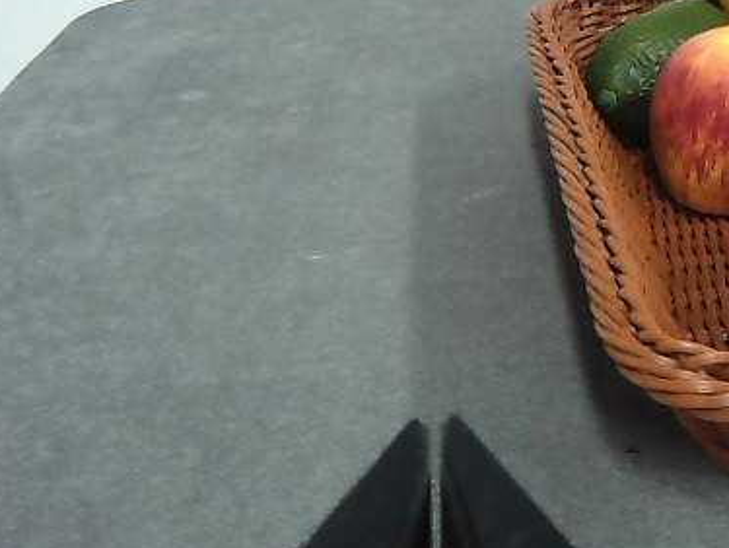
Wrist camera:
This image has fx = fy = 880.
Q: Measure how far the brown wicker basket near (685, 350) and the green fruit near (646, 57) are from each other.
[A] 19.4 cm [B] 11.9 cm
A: A
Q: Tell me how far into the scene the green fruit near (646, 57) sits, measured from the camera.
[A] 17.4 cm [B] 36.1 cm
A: B
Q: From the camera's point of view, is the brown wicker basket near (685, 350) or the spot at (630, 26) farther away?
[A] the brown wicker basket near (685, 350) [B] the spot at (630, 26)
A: B
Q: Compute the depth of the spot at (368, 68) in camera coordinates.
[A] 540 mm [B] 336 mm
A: A
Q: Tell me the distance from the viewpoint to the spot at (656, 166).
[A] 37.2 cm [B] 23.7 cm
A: A
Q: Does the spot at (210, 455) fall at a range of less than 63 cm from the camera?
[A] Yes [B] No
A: A
